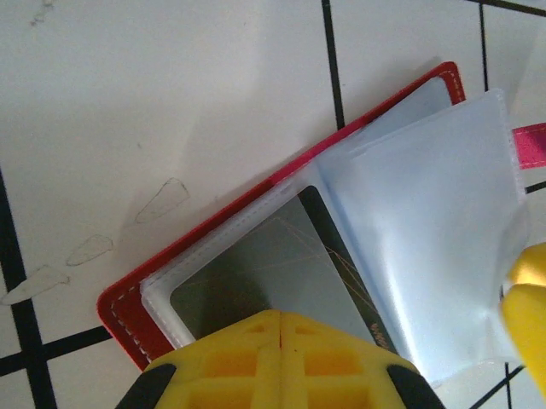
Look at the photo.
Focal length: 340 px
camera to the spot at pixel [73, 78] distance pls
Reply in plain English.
It's 8 centimetres away.
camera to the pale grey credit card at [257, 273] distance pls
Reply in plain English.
It's 9 centimetres away.
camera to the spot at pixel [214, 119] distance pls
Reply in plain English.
It's 10 centimetres away.
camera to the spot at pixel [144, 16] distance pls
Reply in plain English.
It's 8 centimetres away.
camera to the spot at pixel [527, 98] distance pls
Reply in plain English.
It's 19 centimetres away.
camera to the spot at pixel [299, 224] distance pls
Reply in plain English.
It's 10 centimetres away.
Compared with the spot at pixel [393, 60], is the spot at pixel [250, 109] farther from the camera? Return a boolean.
false
